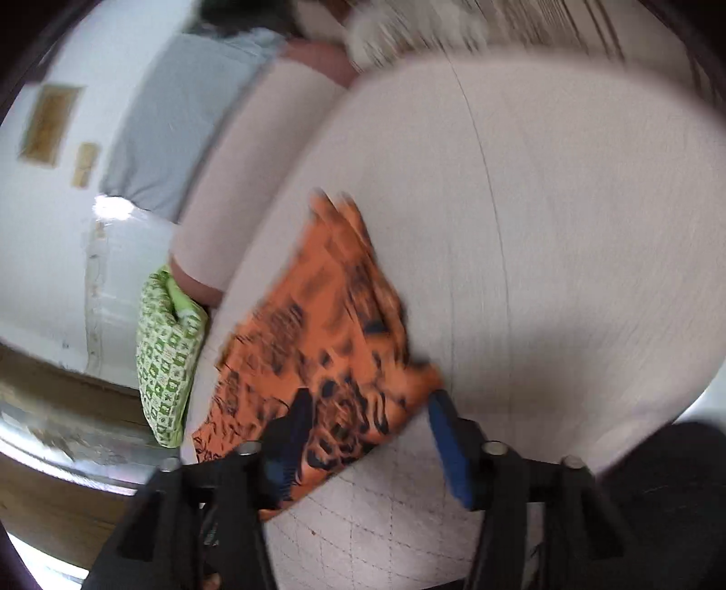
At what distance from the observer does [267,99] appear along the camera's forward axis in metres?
0.460

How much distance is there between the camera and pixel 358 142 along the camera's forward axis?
0.969 feet

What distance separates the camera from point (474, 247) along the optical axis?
5.31 inches

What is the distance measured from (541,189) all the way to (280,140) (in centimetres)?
58.9

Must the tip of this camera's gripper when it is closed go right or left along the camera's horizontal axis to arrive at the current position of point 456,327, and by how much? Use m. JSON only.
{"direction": "right", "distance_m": 0.042}

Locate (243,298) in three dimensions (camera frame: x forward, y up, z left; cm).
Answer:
(45.2, 3.3, 21.4)

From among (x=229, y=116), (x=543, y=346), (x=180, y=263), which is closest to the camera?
(x=543, y=346)

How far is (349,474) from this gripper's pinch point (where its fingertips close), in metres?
0.066

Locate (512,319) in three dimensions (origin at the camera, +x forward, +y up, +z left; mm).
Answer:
(109, -1, -63)

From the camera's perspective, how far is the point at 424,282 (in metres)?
0.155

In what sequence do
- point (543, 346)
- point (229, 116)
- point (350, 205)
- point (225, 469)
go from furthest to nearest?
point (229, 116)
point (350, 205)
point (543, 346)
point (225, 469)

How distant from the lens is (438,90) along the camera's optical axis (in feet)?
0.671

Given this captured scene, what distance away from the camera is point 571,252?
0.306 ft

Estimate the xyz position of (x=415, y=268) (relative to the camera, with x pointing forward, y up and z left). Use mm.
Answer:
(163, 29, -29)

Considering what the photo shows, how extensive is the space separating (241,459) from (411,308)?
0.384 ft

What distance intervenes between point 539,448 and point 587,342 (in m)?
0.045

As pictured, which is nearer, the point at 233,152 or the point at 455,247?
the point at 455,247

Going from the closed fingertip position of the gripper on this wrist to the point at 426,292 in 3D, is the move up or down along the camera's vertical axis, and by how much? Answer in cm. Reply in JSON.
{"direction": "up", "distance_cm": 5.0}

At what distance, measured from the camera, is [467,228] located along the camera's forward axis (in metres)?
0.142

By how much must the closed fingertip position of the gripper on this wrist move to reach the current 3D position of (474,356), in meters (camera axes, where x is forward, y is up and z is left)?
(-0.010, 0.019, -0.048)

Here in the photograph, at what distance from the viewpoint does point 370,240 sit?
0.210 metres

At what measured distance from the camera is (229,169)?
532mm

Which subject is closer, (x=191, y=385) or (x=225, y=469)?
(x=225, y=469)

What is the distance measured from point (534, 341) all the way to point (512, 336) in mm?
11

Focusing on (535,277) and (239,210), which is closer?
(535,277)

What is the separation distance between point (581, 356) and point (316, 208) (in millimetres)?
259

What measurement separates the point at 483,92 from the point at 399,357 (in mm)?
220
